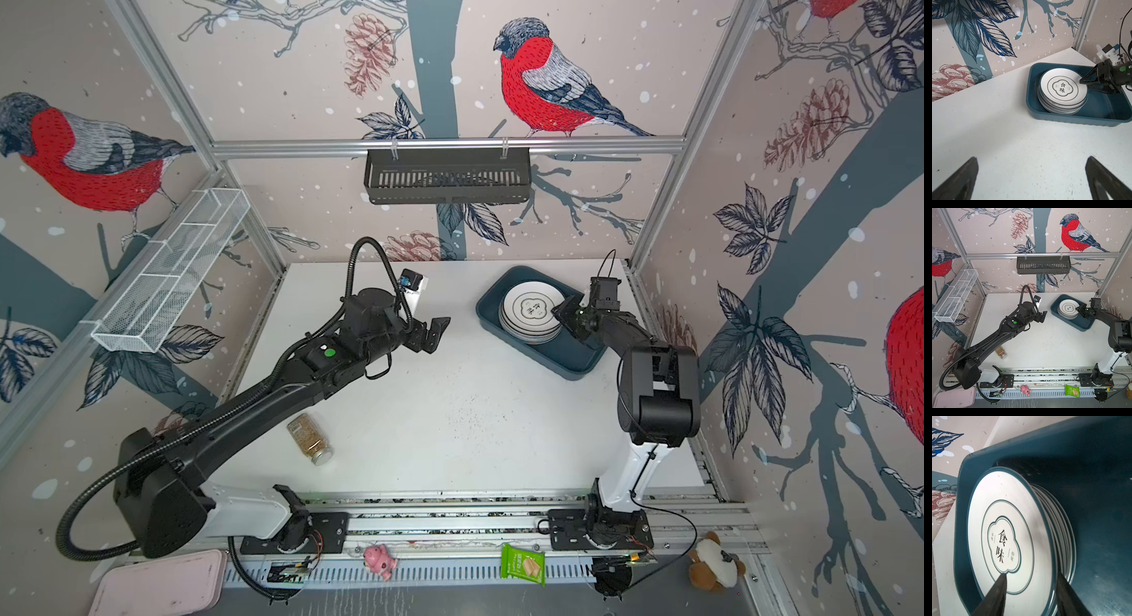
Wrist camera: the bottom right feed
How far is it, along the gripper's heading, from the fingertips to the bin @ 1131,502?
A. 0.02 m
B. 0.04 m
B
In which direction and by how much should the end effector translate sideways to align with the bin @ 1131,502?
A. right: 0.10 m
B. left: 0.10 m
A
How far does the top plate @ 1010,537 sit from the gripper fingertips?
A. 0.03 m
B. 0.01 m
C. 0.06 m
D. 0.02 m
C
